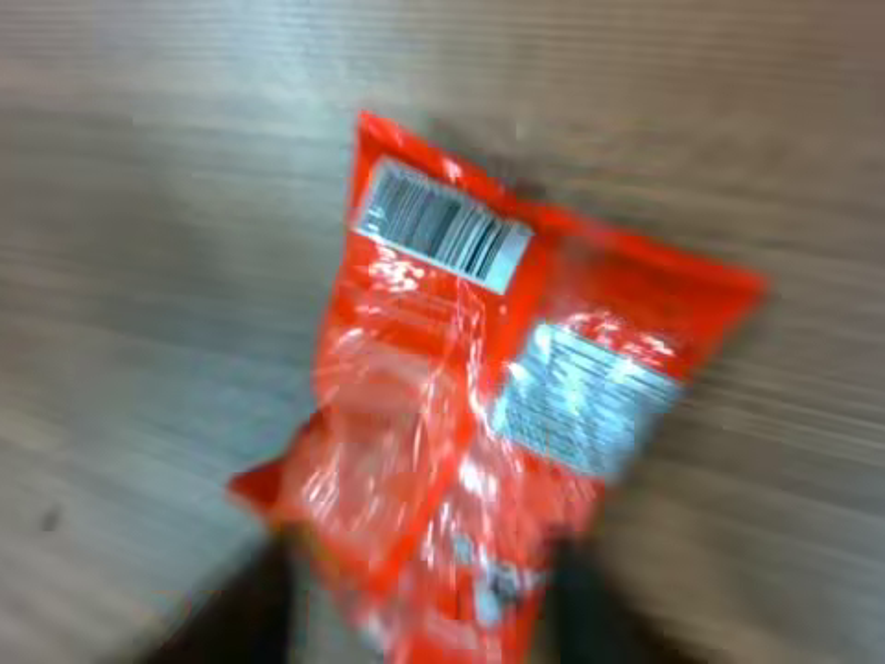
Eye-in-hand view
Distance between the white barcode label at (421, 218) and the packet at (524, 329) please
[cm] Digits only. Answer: 3.7
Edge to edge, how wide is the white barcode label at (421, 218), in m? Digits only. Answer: 0.018
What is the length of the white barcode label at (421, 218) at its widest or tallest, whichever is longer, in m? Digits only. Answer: 0.041
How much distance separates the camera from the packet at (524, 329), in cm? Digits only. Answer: 14.4
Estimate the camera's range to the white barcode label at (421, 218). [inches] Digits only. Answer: 5.8
